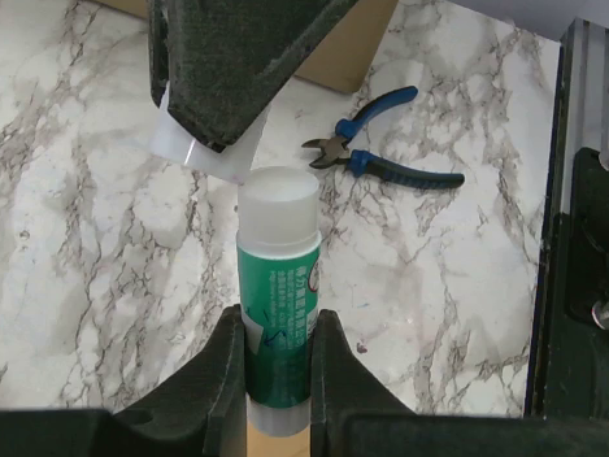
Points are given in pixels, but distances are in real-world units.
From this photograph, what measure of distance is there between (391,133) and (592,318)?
251mm

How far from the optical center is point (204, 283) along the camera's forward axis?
402 mm

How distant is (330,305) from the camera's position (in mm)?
411

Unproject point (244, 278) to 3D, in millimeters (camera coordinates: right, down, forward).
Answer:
(-14, 12, 116)

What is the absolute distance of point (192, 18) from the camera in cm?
8.4

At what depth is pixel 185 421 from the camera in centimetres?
7.2

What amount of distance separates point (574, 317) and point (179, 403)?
1.451 ft

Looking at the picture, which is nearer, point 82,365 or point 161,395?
point 161,395

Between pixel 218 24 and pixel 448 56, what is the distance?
54.8 centimetres

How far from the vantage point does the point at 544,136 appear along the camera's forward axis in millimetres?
547

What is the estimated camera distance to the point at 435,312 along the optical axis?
16.73 inches

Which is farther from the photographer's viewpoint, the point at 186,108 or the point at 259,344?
the point at 259,344

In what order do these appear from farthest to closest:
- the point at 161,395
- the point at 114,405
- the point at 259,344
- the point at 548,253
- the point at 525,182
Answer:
the point at 525,182, the point at 548,253, the point at 114,405, the point at 259,344, the point at 161,395

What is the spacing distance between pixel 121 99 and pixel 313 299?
41.6 cm

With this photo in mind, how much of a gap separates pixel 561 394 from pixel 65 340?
38.8 centimetres

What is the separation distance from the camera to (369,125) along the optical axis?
0.510 metres

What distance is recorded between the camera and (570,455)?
0.031 metres

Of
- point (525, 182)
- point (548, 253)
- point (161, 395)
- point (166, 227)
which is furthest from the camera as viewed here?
point (525, 182)

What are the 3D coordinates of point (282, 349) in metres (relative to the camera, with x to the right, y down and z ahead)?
(-0.005, 0.029, 0.120)

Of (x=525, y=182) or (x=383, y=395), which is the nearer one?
(x=383, y=395)

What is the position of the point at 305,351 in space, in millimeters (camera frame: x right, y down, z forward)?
(0, 26, 108)

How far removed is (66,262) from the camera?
391 mm

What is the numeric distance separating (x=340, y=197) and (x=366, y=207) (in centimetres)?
2.5
